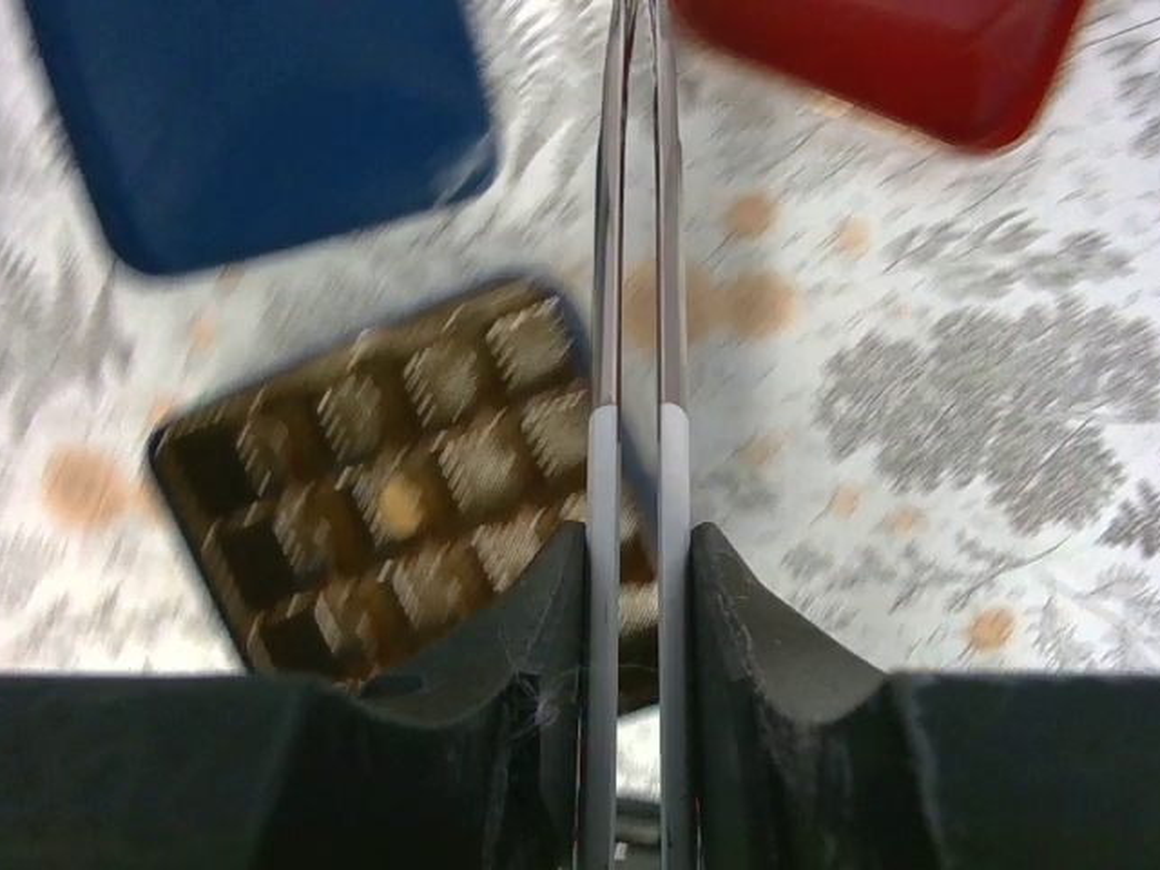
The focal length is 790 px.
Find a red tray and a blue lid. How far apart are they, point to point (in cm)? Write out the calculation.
Red tray: pixel (943, 64), depth ≈ 32.9 cm
Blue lid: pixel (276, 118), depth ≈ 34.4 cm
Offset in the image plane ≈ 29.0 cm
Depth offset = 34.4 - 32.9 = 1.5 cm
Total distance = sqrt(offset in the image plane^2 + depth offset^2) = sqrt(29.0^2 + 1.5^2) = 29.0 cm
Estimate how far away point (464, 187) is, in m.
0.343
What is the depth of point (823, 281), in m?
0.346
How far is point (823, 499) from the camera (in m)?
0.360
